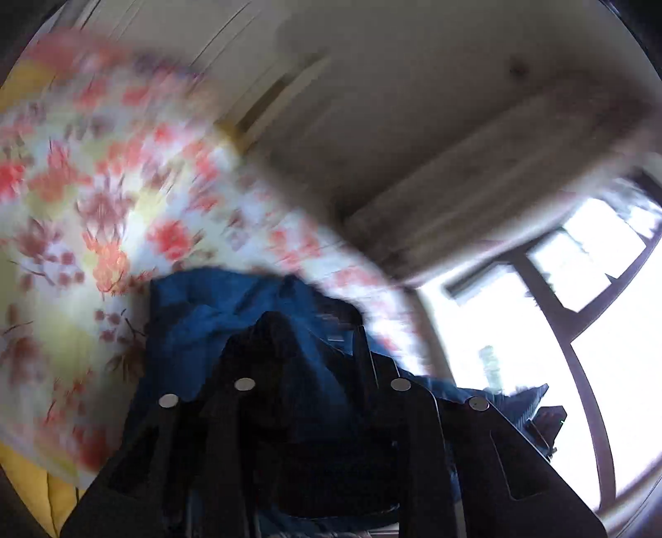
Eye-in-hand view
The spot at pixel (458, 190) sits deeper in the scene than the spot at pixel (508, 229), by 273 mm.
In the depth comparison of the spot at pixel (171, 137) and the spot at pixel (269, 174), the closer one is the spot at pixel (171, 137).
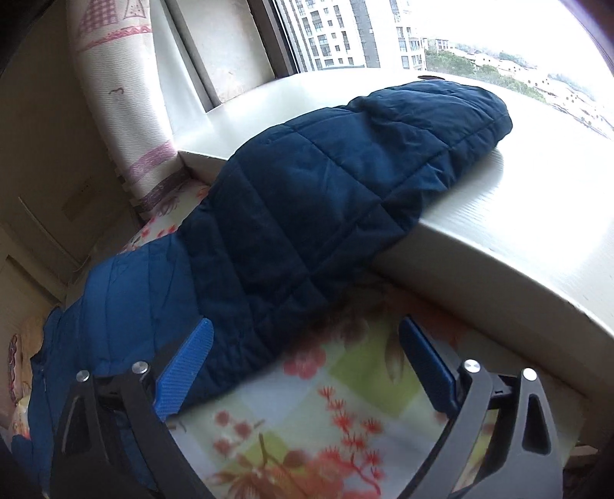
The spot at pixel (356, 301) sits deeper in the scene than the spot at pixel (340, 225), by 43 mm.
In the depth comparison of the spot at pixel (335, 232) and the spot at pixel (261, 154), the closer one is the spot at pixel (335, 232).
